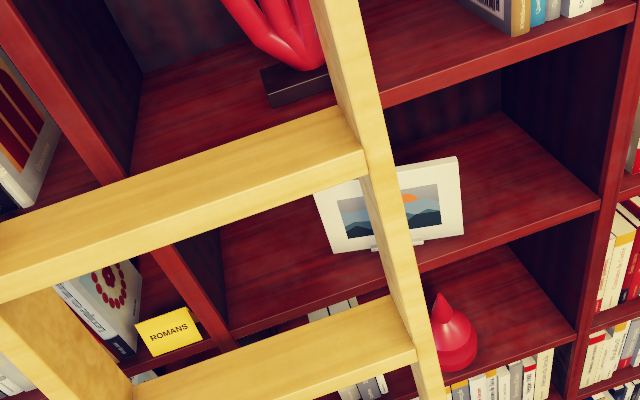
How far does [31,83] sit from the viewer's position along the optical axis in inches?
16.54

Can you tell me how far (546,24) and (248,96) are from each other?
13.62 inches

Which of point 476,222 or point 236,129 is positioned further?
point 476,222

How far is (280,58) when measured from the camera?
1.744 feet

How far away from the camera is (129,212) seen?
416 millimetres

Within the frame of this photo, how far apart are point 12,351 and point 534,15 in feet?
2.043

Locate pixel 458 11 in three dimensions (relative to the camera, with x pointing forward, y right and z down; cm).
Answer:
(60.6, 17.5, -23.9)

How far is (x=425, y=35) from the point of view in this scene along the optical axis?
0.580 m

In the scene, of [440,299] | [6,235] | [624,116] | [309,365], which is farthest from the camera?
[440,299]

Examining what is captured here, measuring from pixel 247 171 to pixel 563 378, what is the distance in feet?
3.268

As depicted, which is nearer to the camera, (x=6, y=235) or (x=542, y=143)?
(x=6, y=235)

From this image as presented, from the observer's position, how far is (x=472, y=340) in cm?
94.4

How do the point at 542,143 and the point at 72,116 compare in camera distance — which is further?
the point at 542,143

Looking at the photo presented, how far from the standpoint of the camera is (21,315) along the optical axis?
0.446 metres

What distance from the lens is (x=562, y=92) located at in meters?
0.703

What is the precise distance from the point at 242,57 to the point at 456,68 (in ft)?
1.005

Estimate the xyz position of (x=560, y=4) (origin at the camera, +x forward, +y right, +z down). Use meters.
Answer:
(0.523, 0.263, -0.214)

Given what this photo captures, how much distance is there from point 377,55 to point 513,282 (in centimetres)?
69.1

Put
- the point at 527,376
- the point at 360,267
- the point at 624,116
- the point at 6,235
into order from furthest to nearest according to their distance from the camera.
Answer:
the point at 527,376
the point at 360,267
the point at 624,116
the point at 6,235

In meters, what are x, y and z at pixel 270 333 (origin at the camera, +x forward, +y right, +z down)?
(1.010, -0.104, 0.282)

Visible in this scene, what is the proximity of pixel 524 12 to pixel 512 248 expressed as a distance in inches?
28.04

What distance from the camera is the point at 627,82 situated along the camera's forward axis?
0.573 metres

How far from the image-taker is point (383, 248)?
51.1 centimetres
